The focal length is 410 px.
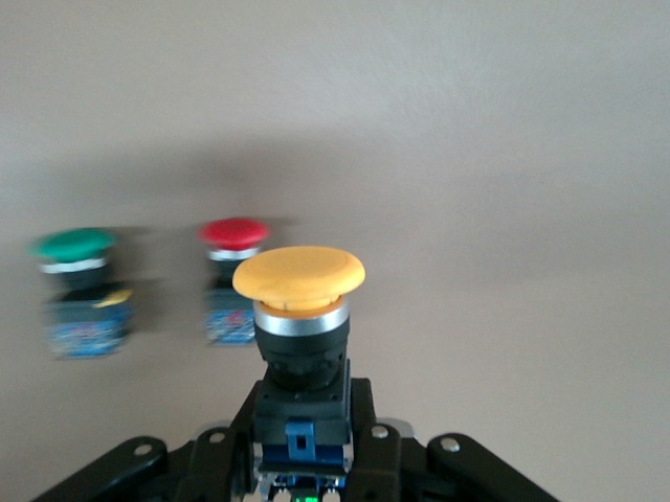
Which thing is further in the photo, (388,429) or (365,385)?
(365,385)

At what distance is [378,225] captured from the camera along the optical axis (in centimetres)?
28.1

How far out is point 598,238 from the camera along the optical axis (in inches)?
11.64

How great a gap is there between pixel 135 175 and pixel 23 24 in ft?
0.322

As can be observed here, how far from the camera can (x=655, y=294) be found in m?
0.314

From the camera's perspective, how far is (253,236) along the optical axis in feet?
0.831

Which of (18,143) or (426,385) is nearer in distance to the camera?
(18,143)

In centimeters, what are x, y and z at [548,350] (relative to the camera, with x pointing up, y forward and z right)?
(-7.9, 32.3, 16.9)

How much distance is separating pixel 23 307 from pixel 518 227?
13.95 inches

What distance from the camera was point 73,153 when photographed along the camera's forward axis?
0.252 m

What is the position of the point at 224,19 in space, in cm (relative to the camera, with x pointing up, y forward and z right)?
(13.7, 23.5, -6.6)

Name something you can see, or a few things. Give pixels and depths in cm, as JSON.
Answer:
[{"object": "yellow cap", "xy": [297, 274], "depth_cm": 12.1}]

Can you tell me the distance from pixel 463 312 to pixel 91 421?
30.0 centimetres

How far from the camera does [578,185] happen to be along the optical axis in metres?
0.282

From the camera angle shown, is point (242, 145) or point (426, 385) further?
point (426, 385)

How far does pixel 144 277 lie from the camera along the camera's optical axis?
0.922 ft

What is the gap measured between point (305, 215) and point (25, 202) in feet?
0.593

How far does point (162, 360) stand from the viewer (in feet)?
0.989
